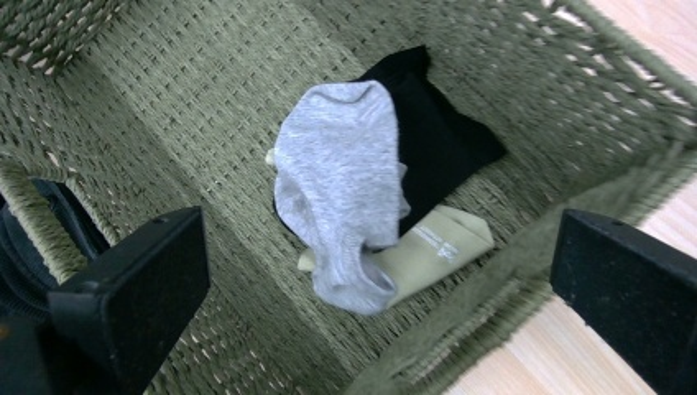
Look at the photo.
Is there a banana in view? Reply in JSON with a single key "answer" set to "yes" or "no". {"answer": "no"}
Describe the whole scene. The camera looks down into a green woven basket with a few pieces of fabric lying in the bottom: a heather grey sock on top, a black cloth item and a pale green one with white print. Dark gripper fingers show at the left and right edges. A light wood-look surface is visible outside the basket.
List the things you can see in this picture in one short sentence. I can see a woven basket, a grey sock, a black cloth item, a pale green cloth item with white print, and two dark gripper fingers.
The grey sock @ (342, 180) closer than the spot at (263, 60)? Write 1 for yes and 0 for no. 1
